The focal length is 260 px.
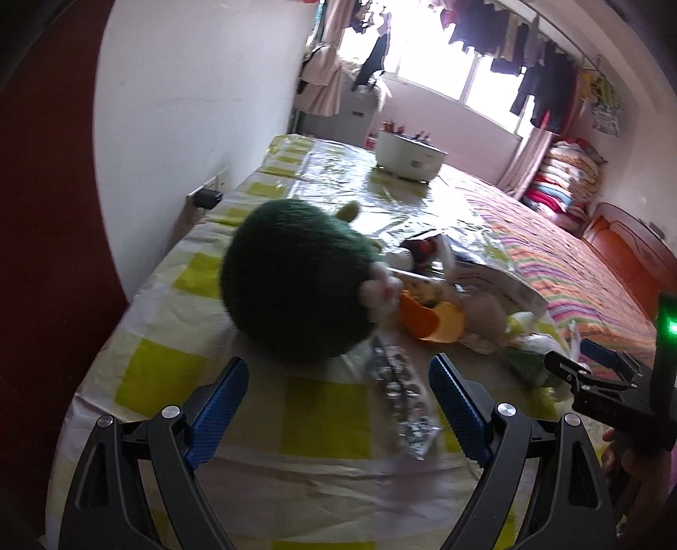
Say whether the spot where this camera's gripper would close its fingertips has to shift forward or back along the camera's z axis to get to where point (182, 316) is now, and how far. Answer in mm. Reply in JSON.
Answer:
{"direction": "forward", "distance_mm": 43}

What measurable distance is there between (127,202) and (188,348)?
361 mm

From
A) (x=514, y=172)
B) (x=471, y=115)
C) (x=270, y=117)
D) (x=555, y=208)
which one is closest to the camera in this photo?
(x=270, y=117)

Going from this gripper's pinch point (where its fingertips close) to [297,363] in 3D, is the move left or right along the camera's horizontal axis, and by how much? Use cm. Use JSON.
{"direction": "left", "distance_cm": 2.8}

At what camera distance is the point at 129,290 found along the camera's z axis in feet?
1.25

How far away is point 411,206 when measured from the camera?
50.6cm

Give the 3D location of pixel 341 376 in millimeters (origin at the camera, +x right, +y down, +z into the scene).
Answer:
(2, 63, 175)

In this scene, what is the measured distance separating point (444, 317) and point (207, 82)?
67.0 centimetres

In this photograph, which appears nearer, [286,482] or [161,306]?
[286,482]

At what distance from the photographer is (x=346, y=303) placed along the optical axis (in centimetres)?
13.0

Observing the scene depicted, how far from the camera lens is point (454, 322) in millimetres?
207

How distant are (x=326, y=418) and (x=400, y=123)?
2754 mm

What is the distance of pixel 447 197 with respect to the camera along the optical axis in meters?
0.67

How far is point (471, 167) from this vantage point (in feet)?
7.89

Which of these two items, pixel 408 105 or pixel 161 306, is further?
pixel 408 105

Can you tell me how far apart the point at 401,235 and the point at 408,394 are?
0.874 feet

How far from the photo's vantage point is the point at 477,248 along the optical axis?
1.442 feet

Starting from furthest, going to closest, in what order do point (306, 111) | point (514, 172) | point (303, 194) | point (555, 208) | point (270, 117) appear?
point (514, 172) → point (555, 208) → point (306, 111) → point (270, 117) → point (303, 194)

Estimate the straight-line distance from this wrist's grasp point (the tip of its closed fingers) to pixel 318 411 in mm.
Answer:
49

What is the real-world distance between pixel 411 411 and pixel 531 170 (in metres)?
3.11

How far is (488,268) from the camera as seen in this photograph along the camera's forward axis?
23.2cm

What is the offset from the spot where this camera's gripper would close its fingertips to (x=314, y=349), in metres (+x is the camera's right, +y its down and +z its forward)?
(-0.013, 0.001, 0.014)

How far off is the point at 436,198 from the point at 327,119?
5.250ft

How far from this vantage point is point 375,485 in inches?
4.69

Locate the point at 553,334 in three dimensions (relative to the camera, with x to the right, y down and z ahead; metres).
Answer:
(0.330, 0.072, 0.292)

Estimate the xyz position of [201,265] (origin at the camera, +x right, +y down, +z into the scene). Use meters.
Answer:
(-0.129, -0.020, 0.220)

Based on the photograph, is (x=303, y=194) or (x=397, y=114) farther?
(x=397, y=114)
